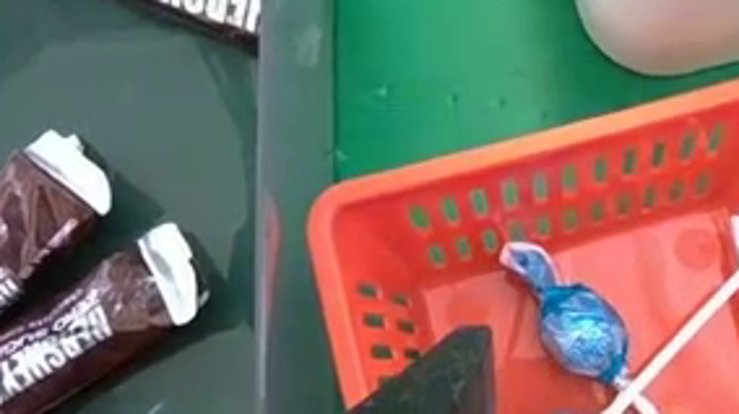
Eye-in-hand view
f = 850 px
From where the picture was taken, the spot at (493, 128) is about 23.6 centimeters away.
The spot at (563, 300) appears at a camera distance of 20.5 centimeters.
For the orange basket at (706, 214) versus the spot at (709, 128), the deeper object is the orange basket at (706, 214).
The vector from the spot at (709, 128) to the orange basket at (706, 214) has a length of 4.6 centimeters.
